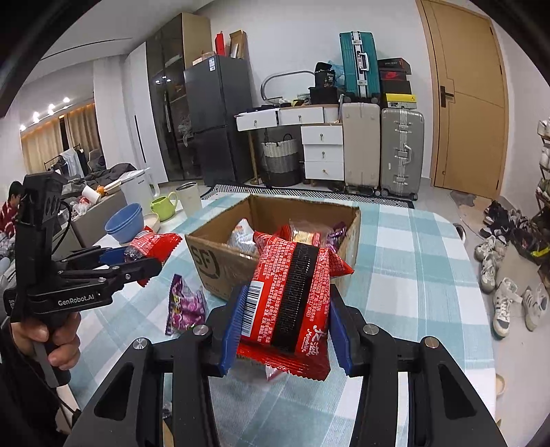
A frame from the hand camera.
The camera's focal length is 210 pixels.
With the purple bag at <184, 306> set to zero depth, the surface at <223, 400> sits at -6 centimeters.
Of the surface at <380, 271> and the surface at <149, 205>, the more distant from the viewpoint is the surface at <149, 205>.
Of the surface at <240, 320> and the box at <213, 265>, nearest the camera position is the surface at <240, 320>.
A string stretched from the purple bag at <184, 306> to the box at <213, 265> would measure 7 centimeters.
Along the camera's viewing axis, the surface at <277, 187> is 220 centimeters out.
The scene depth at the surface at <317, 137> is 177 centimeters.
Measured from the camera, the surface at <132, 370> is 5 centimeters away.
